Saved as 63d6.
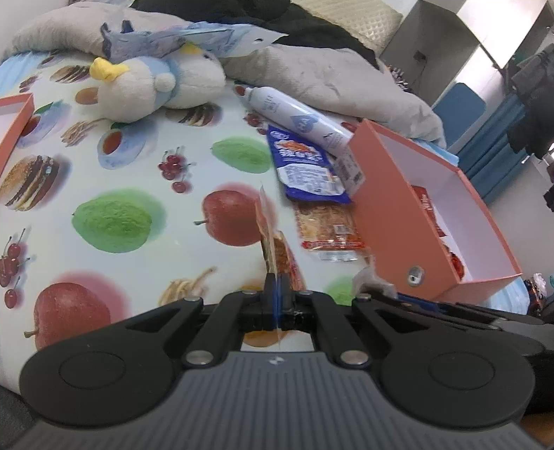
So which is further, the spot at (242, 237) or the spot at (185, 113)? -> spot at (185, 113)
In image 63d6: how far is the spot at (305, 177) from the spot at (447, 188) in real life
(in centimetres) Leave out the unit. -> 42.1
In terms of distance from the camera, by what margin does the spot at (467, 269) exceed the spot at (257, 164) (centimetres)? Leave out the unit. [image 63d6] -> 8.4
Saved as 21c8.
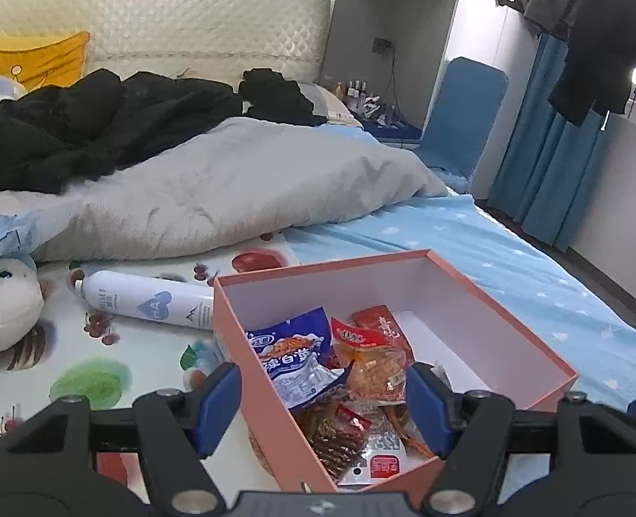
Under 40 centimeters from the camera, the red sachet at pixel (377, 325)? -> No
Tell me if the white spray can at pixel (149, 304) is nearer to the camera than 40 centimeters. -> No
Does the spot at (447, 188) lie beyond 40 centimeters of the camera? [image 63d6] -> Yes
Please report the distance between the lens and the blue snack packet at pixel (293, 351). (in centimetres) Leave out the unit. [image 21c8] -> 53.1
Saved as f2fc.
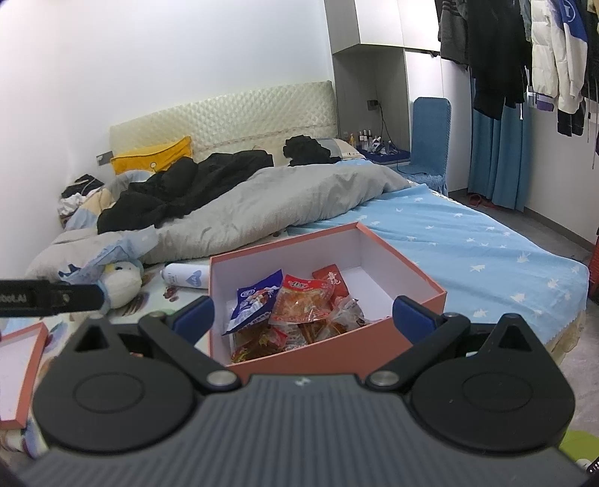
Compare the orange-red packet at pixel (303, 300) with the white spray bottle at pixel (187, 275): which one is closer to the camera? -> orange-red packet
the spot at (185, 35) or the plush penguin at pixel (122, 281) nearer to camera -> plush penguin at pixel (122, 281)
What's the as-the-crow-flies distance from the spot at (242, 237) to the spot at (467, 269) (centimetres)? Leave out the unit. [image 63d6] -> 52.0
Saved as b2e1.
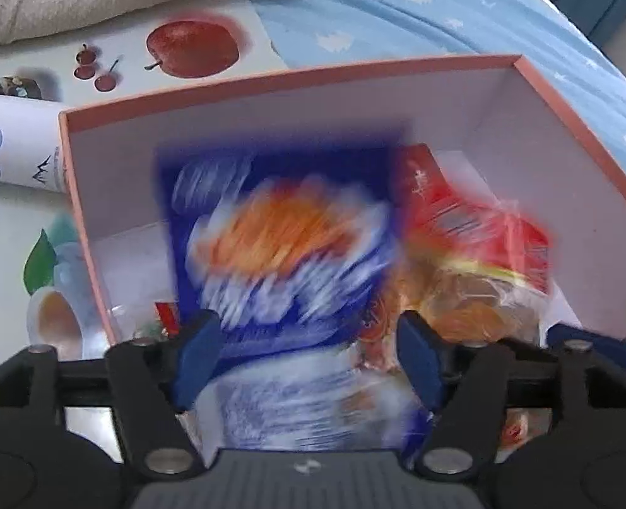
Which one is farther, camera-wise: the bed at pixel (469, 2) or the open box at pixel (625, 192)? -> bed
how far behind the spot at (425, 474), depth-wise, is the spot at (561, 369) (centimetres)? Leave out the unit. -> 2.7
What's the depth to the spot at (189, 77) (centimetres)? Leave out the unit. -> 37.7
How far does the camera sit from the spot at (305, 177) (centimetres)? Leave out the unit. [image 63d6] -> 39.9
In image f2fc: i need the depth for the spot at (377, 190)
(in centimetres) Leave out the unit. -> 100.1
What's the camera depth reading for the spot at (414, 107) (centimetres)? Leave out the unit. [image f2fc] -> 178.5
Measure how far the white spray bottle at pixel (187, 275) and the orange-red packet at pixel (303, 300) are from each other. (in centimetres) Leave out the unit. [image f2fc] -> 32.4
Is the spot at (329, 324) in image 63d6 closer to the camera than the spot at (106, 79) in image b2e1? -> Yes
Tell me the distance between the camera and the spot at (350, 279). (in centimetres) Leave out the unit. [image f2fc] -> 62.9
